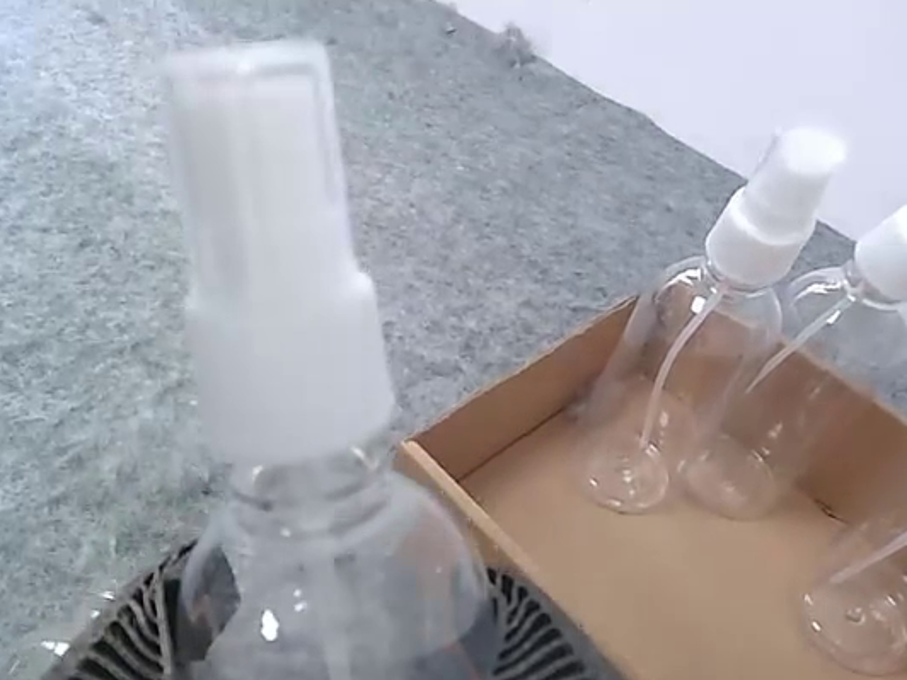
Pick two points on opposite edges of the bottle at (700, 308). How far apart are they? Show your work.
Physical size: about 4.2 cm
Edge pixels: (660, 280), (766, 355)
Size in the image = sqrt((766 - 660)^2 + (355 - 280)^2) = 130 px
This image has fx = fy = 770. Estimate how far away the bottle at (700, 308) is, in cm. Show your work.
Depth = focal length * physical size / size in the image = 770 * 4.2 / 130 = 24.9 cm
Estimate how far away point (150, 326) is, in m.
0.338
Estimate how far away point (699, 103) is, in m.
0.469
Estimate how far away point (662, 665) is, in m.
0.260
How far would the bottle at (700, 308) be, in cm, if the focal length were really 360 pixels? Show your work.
Depth = focal length * physical size / size in the image = 360 * 4.2 / 130 = 11.6 cm
